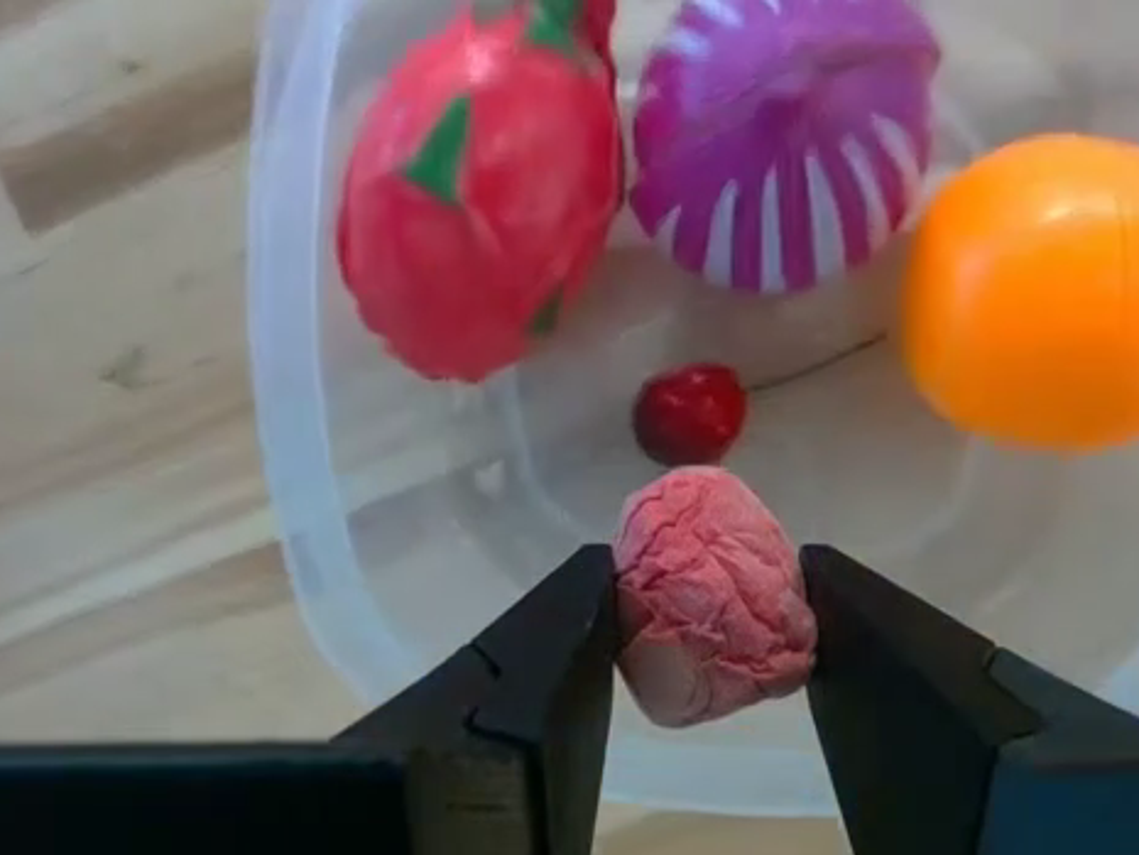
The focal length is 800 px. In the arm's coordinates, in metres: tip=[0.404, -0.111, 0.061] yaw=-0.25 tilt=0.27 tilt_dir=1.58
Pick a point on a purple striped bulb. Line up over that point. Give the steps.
Purple striped bulb: at (785, 82)
Going straight down, the gripper lands at: (721, 586)
Offset right in the picture ~ 0.009 m
Offset up in the picture ~ 0.073 m
Picture right, in the arm's axes = (cos(yaw), sin(yaw)) = (cos(-0.25), sin(-0.25)) = (0.969, -0.247)
Picture up, in the arm's axes = (-sin(yaw), cos(yaw)) = (0.247, 0.969)
Move = offset right * picture right + offset up * picture up = 0.009 * (0.969, -0.247) + 0.073 * (0.247, 0.969) = (0.027, 0.069) m
Goal = tip + move = (0.404, -0.111) + (0.027, 0.069) = (0.431, -0.042) m
Distance to move = sqrt(0.027**2 + 0.069**2) = 0.074 m
Lined up to begin with (within 0.02 m)? 0.074 >= 0.02, so no
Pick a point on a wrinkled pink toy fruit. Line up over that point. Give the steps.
Wrinkled pink toy fruit: at (716, 611)
Going straight down, the gripper lands at: (721, 586)
Offset right in the picture ~ 0.000 m
Offset up in the picture ~ 0.002 m
Picture right, in the arm's axes = (cos(yaw), sin(yaw)) = (cos(-0.25), sin(-0.25)) = (0.969, -0.247)
Picture up, in the arm's axes = (-sin(yaw), cos(yaw)) = (0.247, 0.969)
Move = offset right * picture right + offset up * picture up = 0.000 * (0.969, -0.247) + 0.002 * (0.247, 0.969) = (0.000, 0.002) m
Goal = tip + move = (0.404, -0.111) + (0.000, 0.002) = (0.404, -0.109) m
Distance to move = sqrt(0.000**2 + 0.002**2) = 0.002 m
Lined up to begin with (within 0.02 m)? 0.002 < 0.02, so yes
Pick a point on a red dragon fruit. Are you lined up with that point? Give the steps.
Red dragon fruit: at (481, 187)
Going straight down, the gripper lands at: (721, 586)
Offset right in the picture ~ -0.037 m
Offset up in the picture ~ 0.059 m
Picture right, in the arm's axes = (cos(yaw), sin(yaw)) = (cos(-0.25), sin(-0.25)) = (0.969, -0.247)
Picture up, in the arm's axes = (-sin(yaw), cos(yaw)) = (0.247, 0.969)
Move = offset right * picture right + offset up * picture up = -0.037 * (0.969, -0.247) + 0.059 * (0.247, 0.969) = (-0.021, 0.066) m
Goal = tip + move = (0.404, -0.111) + (-0.021, 0.066) = (0.383, -0.045) m
Distance to move = sqrt((-0.021)**2 + 0.066**2) = 0.069 m
Lined up (within 0.02 m)? 0.069 >= 0.02, so no
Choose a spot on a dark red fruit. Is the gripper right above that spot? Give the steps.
Dark red fruit: at (687, 412)
Going straight down, the gripper lands at: (721, 586)
Offset right in the picture ~ -0.006 m
Offset up in the picture ~ 0.022 m
Picture right, in the arm's axes = (cos(yaw), sin(yaw)) = (cos(-0.25), sin(-0.25)) = (0.969, -0.247)
Picture up, in the arm's axes = (-sin(yaw), cos(yaw)) = (0.247, 0.969)
Move = offset right * picture right + offset up * picture up = -0.006 * (0.969, -0.247) + 0.022 * (0.247, 0.969) = (0.000, 0.023) m
Goal = tip + move = (0.404, -0.111) + (0.000, 0.023) = (0.404, -0.088) m
Distance to move = sqrt(0.000**2 + 0.023**2) = 0.023 m
Lined up (within 0.02 m)? 0.023 >= 0.02, so no
